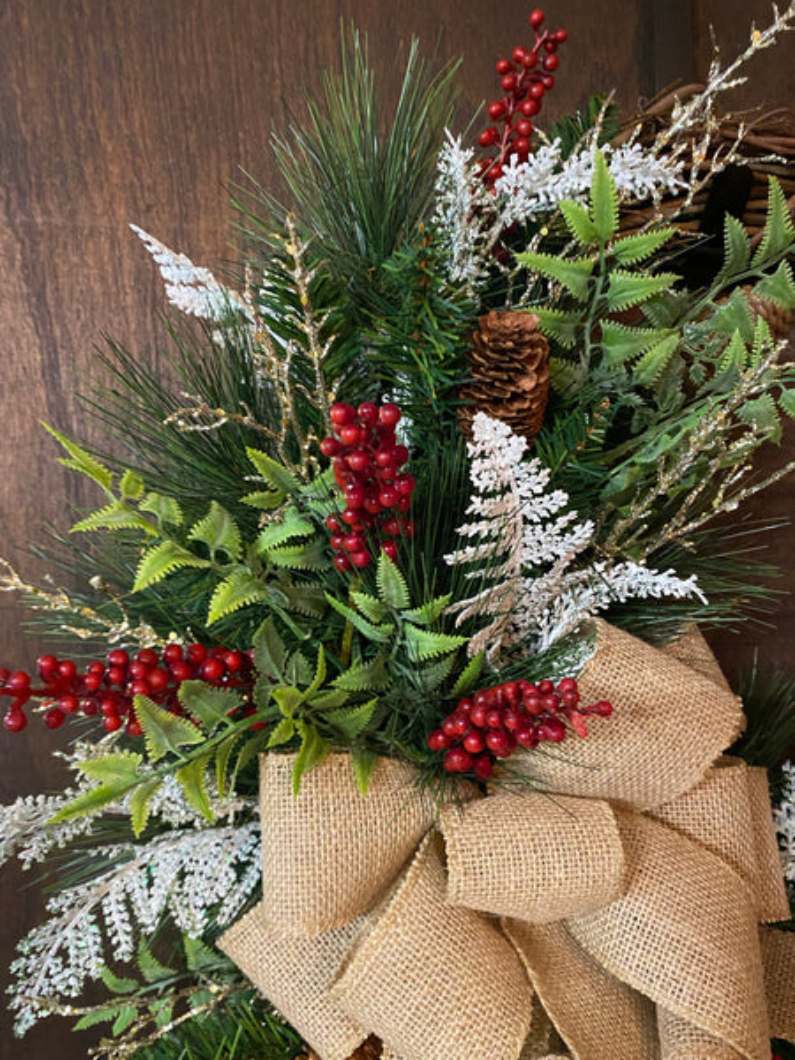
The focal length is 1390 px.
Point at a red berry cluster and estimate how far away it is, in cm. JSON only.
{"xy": [511, 723], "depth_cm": 66.0}
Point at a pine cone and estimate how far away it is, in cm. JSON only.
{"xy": [507, 373], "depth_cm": 72.5}
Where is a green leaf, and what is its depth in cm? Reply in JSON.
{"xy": [603, 200], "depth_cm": 70.5}
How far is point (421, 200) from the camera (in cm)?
84.4
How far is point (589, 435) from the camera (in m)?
0.743
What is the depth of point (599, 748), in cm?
71.4
